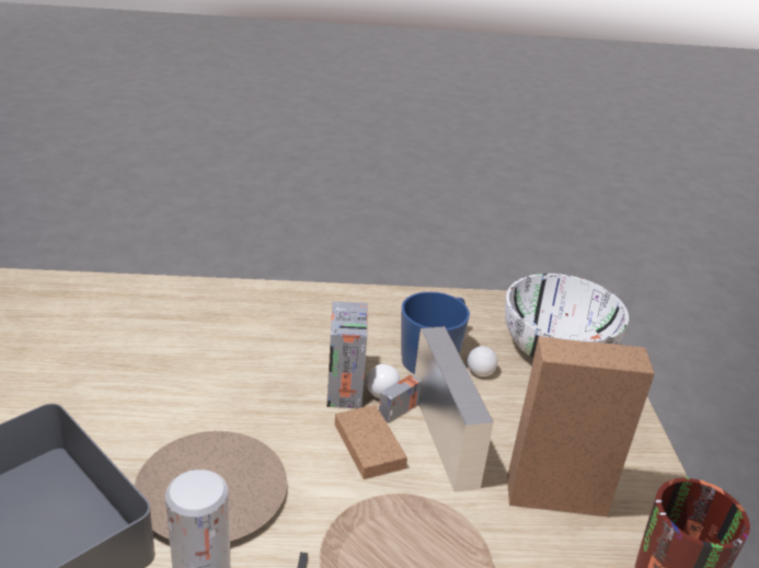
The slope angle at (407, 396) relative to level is 89 deg.
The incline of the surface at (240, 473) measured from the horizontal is 0 deg.
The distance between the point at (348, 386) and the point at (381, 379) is 43 millimeters.
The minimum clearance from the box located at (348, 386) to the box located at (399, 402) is 24 millimeters.
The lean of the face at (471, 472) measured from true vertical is 0 deg.
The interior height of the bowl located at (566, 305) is 78 millimeters.
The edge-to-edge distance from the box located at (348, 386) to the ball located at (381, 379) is 5 millimeters.
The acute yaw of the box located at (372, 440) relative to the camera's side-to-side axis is 67 deg.
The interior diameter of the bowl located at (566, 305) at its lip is 156 millimeters.
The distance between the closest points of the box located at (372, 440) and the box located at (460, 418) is 44 millimeters.
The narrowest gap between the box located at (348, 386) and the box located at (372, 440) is 17 millimeters.
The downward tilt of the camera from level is 32 deg.
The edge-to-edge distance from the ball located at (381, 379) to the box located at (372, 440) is 21 millimeters.
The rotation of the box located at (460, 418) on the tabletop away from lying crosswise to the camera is 77 deg.
